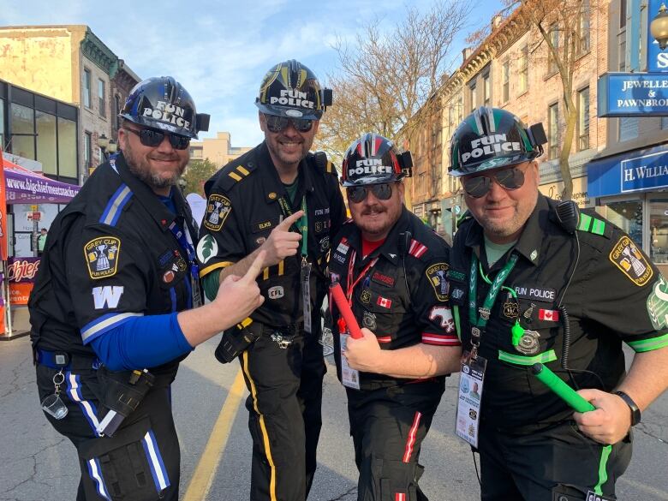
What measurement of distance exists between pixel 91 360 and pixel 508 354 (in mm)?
1828

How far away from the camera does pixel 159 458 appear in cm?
231

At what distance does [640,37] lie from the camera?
14.1m

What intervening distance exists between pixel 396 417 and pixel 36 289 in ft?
5.96

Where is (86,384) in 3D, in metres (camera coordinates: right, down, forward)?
(-1.10, 0.59, 2.26)

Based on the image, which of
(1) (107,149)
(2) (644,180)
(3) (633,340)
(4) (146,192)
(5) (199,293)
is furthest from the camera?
(1) (107,149)

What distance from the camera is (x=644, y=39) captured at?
12977mm

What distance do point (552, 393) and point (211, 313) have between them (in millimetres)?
1437

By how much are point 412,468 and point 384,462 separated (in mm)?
164

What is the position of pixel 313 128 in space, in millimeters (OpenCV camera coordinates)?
(-128, -745, 3092)

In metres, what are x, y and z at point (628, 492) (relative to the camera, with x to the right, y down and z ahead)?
(2.09, 1.72, 3.62)

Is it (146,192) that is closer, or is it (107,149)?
(146,192)

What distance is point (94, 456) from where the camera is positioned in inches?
86.7

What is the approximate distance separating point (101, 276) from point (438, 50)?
22.4m

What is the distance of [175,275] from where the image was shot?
97.0 inches

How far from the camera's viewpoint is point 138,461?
7.35ft

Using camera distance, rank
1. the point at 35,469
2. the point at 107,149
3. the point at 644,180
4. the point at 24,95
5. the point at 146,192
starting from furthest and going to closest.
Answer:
the point at 24,95
the point at 107,149
the point at 644,180
the point at 35,469
the point at 146,192

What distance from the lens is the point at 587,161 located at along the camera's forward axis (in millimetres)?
18500

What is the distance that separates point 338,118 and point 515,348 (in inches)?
968

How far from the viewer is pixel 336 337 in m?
2.99

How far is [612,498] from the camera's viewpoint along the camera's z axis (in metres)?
1.96

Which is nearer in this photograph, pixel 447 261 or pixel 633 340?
pixel 633 340

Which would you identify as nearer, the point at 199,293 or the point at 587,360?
the point at 587,360
